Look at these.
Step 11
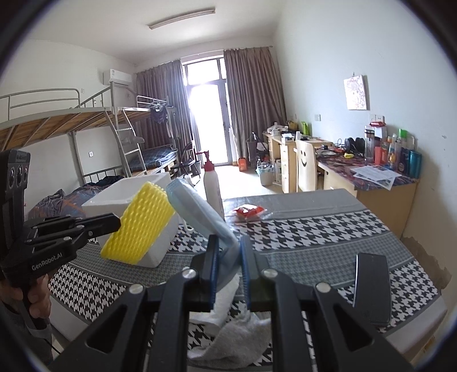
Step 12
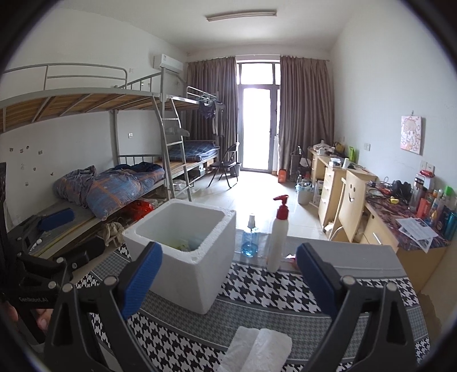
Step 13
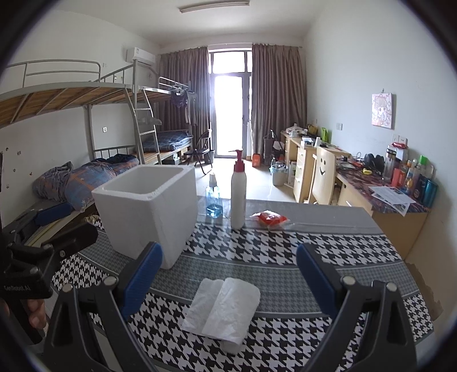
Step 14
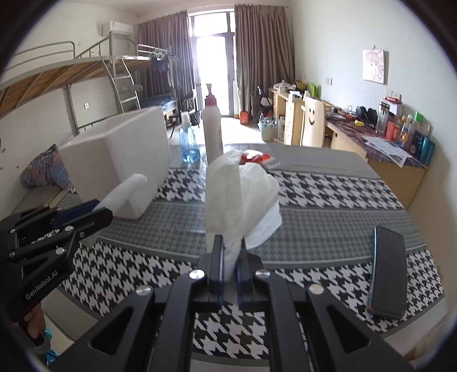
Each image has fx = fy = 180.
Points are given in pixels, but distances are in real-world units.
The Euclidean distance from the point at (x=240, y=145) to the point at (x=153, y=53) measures 2.857 meters.
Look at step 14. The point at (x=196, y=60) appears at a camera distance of 2.855 meters.
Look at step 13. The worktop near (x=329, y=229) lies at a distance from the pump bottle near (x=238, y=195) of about 0.275 meters.
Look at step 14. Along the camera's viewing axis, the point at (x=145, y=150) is 0.280 meters out.
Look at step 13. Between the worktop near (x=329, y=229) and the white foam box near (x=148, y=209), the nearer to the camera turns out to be the white foam box.
